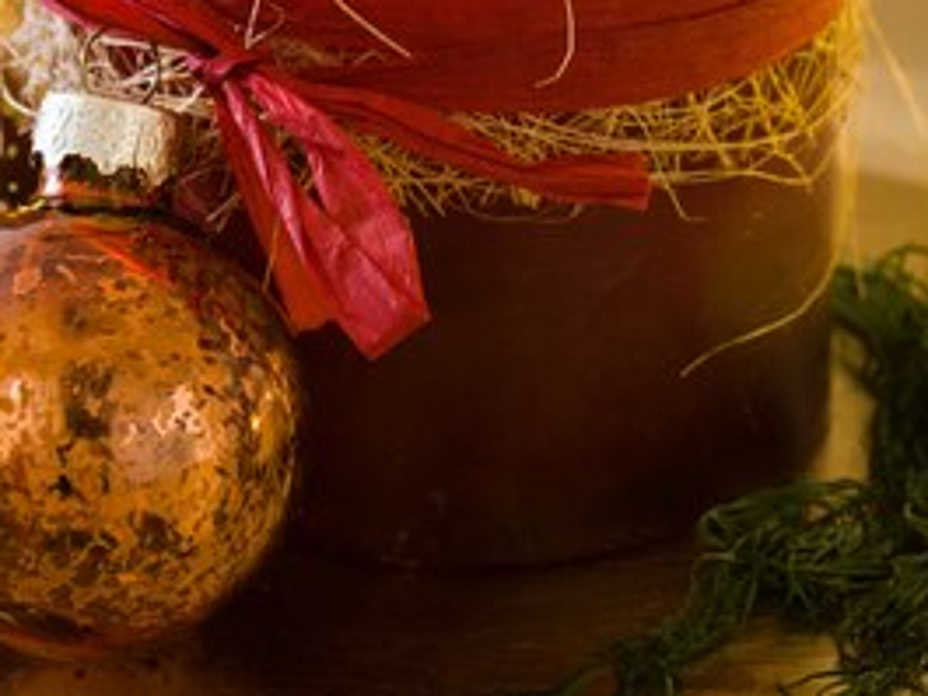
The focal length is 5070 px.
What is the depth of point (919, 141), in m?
0.51
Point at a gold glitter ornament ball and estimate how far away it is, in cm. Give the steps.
Location: (85, 428)
Endpoints: (68, 211), (99, 652)
Span in pixels = sqrt((99 - 68)^2 + (652 - 211)^2) = 442 px
Physical span ≈ 3.5 cm
Distance from the camera = focal length * physical span / span in pixels = 5070 * 3.5 / 442 = 40.1 cm
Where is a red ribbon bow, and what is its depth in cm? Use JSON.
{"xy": [281, 117], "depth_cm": 41.2}
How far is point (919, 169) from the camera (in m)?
0.51
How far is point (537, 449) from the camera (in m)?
0.43
